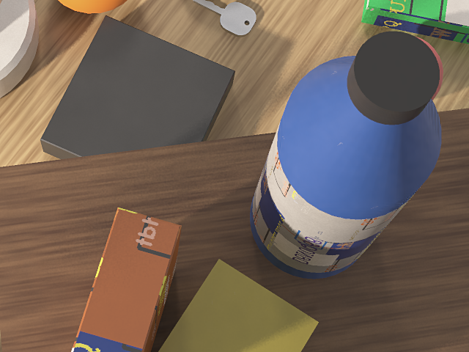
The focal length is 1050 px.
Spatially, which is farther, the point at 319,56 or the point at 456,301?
the point at 319,56

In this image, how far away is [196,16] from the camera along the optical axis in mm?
795

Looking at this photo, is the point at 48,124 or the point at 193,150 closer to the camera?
the point at 193,150

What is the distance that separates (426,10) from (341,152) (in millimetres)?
423

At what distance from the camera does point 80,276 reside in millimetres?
525

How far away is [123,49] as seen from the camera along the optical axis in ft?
2.469

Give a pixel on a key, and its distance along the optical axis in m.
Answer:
(232, 17), 0.794 m

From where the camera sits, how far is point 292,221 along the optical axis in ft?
1.507

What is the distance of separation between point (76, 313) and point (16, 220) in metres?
0.057

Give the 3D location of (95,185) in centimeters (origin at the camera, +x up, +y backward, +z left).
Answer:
(-0.5, -54.0, 7.1)

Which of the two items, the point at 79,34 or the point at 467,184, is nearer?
the point at 467,184

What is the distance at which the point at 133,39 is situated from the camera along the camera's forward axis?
29.74 inches

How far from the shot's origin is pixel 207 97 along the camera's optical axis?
29.40 inches

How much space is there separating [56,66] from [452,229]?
0.349 metres

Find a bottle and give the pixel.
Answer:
(347, 155)

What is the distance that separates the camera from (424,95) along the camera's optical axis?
0.359 m

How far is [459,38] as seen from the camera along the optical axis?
2.631 feet

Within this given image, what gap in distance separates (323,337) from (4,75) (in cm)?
32.9

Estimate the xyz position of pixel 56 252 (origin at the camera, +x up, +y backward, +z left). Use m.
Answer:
(-0.038, -0.527, 0.089)
